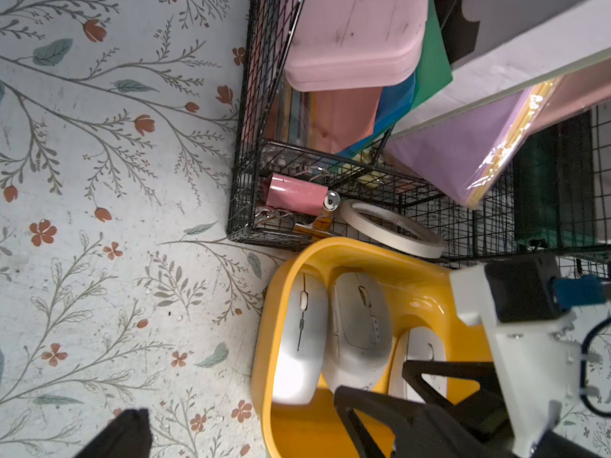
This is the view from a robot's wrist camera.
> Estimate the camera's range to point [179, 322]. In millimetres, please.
It's roughly 243 mm from the lens.
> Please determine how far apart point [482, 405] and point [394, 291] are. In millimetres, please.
They're about 163 mm apart.
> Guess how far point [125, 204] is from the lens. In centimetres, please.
Estimated at 23.5 cm.
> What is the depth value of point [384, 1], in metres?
Estimated at 0.191 m.
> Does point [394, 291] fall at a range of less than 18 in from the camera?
yes
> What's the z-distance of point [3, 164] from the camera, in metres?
The depth is 0.203 m.
